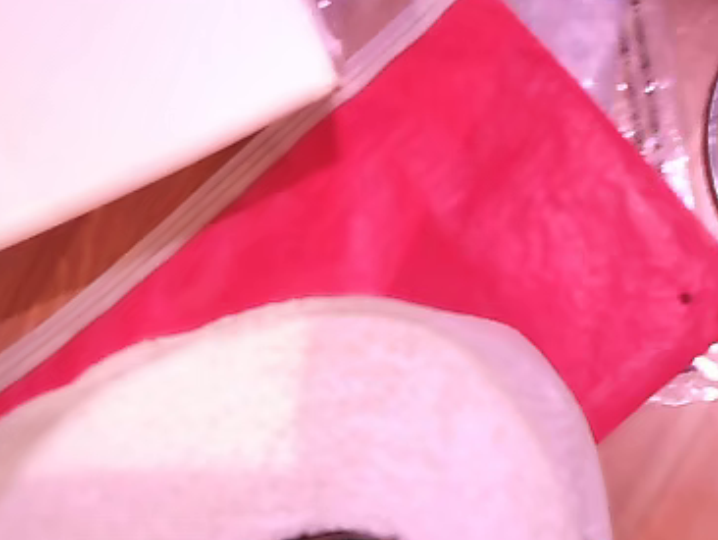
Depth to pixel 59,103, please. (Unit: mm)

297 mm.

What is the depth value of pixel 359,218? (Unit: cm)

33 cm.

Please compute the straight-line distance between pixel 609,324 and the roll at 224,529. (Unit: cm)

23 cm.

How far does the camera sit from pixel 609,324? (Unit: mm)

304 mm.

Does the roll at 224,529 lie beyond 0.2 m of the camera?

No.

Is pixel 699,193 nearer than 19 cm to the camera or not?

No.

